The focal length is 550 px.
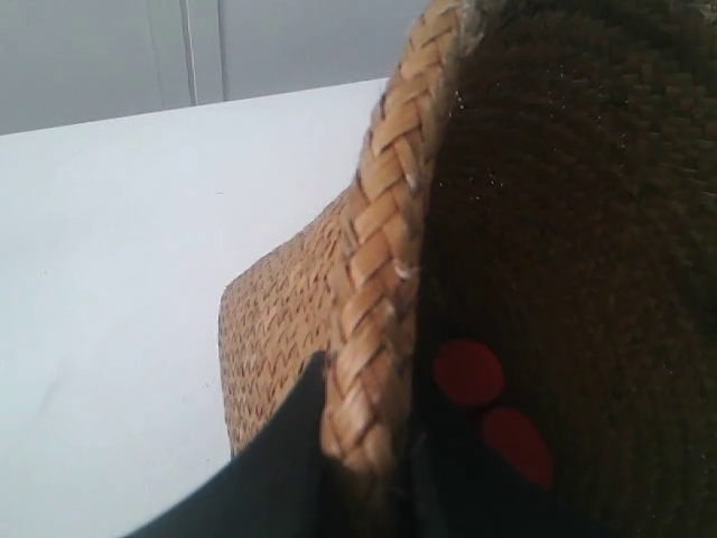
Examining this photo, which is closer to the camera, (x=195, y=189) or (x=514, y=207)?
(x=514, y=207)

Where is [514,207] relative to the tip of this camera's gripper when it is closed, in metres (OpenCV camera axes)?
(0.058, -0.045, 0.087)

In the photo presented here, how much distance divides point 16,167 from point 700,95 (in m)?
0.600

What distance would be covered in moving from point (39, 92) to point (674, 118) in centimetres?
92.0

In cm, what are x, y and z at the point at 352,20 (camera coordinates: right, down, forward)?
(-0.8, -42.7, 106.0)

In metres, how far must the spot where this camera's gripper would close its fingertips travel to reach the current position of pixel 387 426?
0.047

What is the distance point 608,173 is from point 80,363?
402 millimetres

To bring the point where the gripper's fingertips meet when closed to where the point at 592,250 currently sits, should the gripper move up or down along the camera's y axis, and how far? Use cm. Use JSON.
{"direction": "up", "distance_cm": 3.0}

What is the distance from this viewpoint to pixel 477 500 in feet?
0.218

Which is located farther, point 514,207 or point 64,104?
point 64,104

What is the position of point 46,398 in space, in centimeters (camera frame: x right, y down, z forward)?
(-22.7, 11.3, 40.9)

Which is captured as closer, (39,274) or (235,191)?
(39,274)

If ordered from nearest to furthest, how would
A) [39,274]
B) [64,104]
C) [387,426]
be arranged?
1. [387,426]
2. [39,274]
3. [64,104]

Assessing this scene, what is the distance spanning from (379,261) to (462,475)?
30 mm

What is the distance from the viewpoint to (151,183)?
0.573 m

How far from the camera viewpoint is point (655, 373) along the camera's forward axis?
0.621 feet

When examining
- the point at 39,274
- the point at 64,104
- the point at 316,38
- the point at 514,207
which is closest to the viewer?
the point at 514,207

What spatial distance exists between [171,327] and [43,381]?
9.8 cm

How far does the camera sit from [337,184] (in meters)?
0.608

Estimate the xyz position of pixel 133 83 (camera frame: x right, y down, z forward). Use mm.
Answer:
(-365, -263, 912)

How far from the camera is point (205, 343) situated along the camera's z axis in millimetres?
456

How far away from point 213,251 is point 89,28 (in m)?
0.519

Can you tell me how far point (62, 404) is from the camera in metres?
0.408

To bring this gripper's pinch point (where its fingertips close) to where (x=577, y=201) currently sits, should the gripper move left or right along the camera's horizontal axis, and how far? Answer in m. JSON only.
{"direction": "right", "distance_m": 0.077}

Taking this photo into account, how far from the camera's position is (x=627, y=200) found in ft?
0.616

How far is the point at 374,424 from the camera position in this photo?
7.2 centimetres

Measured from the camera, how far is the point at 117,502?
0.369 m
